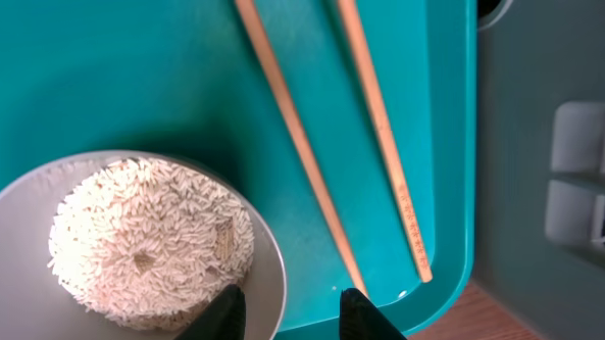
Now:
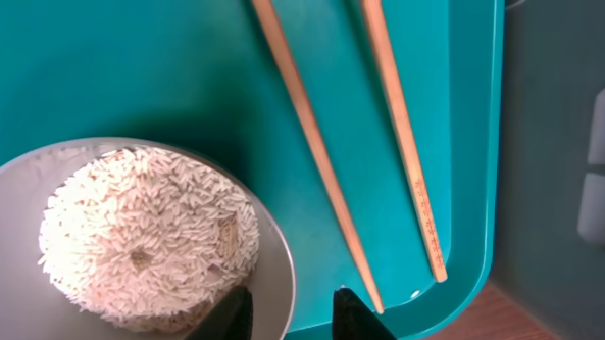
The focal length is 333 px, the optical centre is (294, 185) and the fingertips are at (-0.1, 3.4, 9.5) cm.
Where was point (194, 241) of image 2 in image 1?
[193, 244]
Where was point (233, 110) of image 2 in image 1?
[227, 121]
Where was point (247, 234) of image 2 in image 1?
[242, 237]
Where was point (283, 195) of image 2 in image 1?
[275, 200]
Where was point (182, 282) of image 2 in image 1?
[182, 282]
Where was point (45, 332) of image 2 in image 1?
[54, 330]
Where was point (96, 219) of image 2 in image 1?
[102, 224]
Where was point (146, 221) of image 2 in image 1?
[148, 225]
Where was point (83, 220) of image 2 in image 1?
[90, 225]
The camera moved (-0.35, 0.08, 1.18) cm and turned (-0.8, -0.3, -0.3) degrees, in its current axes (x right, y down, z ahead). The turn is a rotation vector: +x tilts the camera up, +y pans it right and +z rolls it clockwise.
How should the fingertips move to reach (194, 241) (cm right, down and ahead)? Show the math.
Same point in image 1: (193, 244)
Lens distortion: small
Corrected for the turn = (193, 244) rotated by (0.8, 0.3, 0.3) degrees = (195, 239)
Disparity in y = 239 - 241 = -2 px, too small to triangulate
Depth ~ 15.1 cm
Right of the camera = (x - centre x) * depth / focal length = (194 - 294) * 15.1 / 333 = -4.5 cm
Down from the camera = (y - centre y) * depth / focal length = (241 - 185) * 15.1 / 333 = 2.5 cm
Offset = (right, down, depth) - fingertips = (-4.5, 2.5, 15.1) - (-0.1, 3.4, 9.5) = (-4.4, -0.9, 5.6) cm
Between the fingers? no
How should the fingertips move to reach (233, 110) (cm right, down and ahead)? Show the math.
Same point in image 1: (227, 121)
Lens distortion: small
Corrected for the turn = (227, 121) rotated by (0.8, 0.3, 0.3) degrees = (229, 116)
Disparity in y = 116 - 110 = 6 px, too small to triangulate
Depth ~ 14.8 cm
Right of the camera = (x - centre x) * depth / focal length = (233 - 294) * 14.8 / 333 = -2.7 cm
Down from the camera = (y - centre y) * depth / focal length = (110 - 185) * 14.8 / 333 = -3.3 cm
Offset = (right, down, depth) - fingertips = (-2.7, -3.3, 14.8) - (-0.1, 3.4, 9.5) = (-2.6, -6.7, 5.3) cm
Between the fingers? no
